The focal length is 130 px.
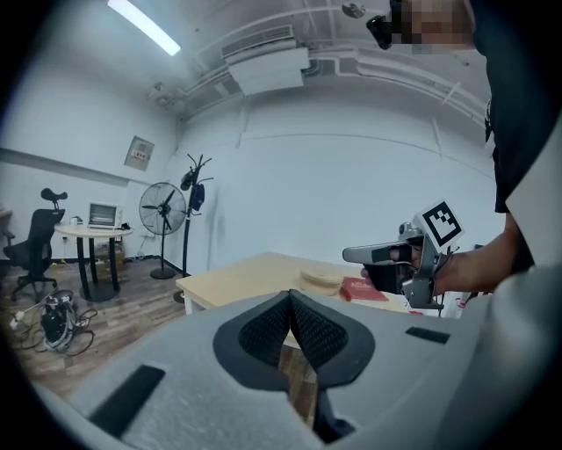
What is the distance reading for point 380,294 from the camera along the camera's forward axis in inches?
18.58

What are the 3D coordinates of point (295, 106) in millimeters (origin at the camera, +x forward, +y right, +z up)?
(1403, 149, 1558)

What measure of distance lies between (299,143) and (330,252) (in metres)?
1.222

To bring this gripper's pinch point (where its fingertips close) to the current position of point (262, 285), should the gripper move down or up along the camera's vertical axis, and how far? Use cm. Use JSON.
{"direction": "down", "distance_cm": 23.8}

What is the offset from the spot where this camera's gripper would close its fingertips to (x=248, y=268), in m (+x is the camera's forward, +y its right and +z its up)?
(0.683, -0.228, -0.221)

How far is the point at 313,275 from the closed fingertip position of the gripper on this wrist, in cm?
51.2

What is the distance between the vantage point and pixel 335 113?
4.116ft

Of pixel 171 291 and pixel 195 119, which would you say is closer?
pixel 171 291

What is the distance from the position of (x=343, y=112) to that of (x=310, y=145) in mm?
646

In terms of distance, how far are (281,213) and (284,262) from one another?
1.754 feet

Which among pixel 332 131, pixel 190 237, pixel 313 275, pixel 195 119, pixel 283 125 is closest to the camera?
pixel 313 275

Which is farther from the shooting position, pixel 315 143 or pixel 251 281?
pixel 315 143

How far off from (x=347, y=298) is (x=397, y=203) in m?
1.113

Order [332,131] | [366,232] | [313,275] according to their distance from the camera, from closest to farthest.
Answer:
[313,275], [366,232], [332,131]

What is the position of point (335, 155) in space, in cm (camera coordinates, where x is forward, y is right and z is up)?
(124.0, 53.0, 72.8)

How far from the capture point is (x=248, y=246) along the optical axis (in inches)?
57.57

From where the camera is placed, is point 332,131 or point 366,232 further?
point 332,131

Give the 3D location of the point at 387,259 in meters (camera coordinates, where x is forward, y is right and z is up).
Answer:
(0.171, 0.160, -0.054)

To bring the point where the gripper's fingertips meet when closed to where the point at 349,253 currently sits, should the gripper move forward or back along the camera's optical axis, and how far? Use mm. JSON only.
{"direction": "forward", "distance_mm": 96}

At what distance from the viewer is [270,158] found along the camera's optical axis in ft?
4.739

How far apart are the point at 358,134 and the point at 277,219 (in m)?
1.299

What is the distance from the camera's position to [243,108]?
5.060ft

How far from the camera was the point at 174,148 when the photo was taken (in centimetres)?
203.9

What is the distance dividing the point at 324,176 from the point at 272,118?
3.638 ft

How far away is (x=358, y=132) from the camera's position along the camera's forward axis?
1172mm

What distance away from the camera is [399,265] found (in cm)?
17.5

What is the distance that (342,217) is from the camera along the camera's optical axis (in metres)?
1.198
